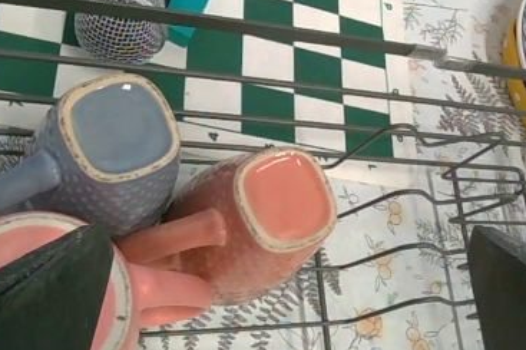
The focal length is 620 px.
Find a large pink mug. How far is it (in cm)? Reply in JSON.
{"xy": [154, 296], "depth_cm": 21.3}
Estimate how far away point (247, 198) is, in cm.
24.4
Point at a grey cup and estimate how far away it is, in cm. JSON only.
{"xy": [95, 174], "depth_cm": 22.1}
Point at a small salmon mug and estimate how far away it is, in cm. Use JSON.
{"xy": [251, 217], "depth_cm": 24.2}
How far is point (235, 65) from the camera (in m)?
0.400
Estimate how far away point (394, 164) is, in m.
0.426
